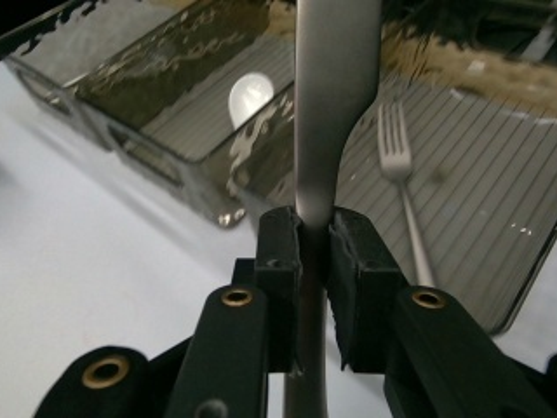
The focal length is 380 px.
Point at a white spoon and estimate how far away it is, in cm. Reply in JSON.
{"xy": [249, 96], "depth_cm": 35.4}
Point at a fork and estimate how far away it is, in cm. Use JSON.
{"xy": [404, 175], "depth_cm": 29.4}
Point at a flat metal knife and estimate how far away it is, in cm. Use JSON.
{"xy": [335, 96], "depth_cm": 9.0}
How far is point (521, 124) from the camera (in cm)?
30.7
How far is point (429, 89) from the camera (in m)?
0.350
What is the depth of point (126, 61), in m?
0.334
